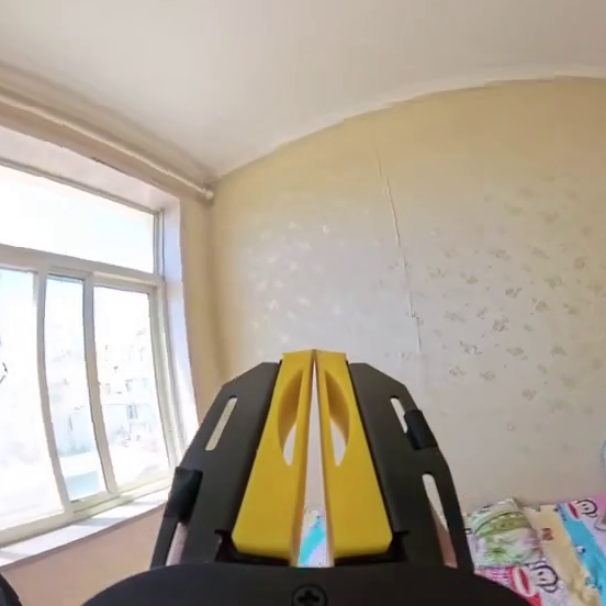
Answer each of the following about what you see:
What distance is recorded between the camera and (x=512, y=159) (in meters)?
1.618

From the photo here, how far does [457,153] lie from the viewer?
71.09 inches

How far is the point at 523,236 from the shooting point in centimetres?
153.6

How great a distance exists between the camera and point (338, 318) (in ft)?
6.580

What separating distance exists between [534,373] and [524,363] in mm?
82

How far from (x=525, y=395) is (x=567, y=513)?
747 mm

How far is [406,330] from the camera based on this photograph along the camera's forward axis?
178.3cm

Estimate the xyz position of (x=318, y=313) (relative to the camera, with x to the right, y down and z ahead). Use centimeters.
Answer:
(10.8, 6.8, 208.0)

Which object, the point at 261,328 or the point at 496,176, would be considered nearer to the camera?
the point at 496,176

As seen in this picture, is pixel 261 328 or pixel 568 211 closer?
pixel 568 211

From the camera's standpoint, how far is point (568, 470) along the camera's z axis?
1.158 metres

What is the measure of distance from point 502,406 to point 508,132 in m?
1.770

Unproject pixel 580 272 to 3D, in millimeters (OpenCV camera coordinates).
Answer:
(1574, -256, 1340)

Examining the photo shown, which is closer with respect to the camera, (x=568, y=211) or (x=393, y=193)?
(x=568, y=211)

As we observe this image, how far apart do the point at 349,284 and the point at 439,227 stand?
683mm

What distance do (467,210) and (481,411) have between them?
3.960ft

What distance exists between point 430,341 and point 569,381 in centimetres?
85.8

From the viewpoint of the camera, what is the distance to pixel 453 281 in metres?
1.701

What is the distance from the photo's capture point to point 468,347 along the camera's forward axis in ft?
5.229

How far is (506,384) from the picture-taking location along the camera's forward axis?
4.752ft

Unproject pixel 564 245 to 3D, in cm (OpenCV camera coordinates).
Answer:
(150.4, -41.2, 140.3)
